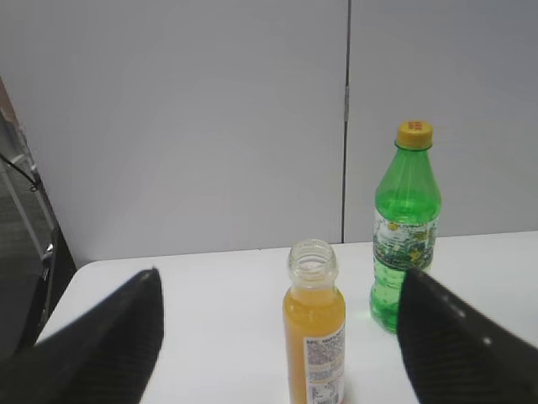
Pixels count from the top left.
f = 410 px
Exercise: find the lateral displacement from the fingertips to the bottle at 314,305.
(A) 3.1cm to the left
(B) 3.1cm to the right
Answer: (B)
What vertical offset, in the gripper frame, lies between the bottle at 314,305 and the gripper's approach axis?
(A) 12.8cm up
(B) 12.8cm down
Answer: (B)
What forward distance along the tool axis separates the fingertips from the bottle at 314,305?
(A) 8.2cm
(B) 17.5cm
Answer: (B)
